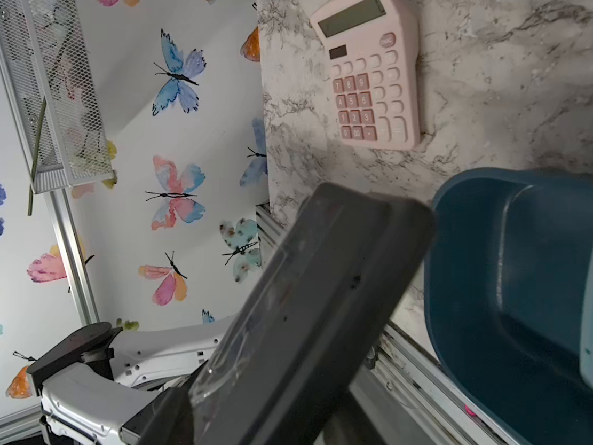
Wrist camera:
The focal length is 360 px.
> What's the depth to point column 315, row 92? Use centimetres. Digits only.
50.0
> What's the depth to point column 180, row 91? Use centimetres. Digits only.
64.5
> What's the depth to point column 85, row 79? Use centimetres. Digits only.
42.7
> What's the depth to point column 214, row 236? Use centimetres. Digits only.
77.6
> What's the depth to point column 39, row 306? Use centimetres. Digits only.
63.4
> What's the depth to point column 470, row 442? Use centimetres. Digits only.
39.3
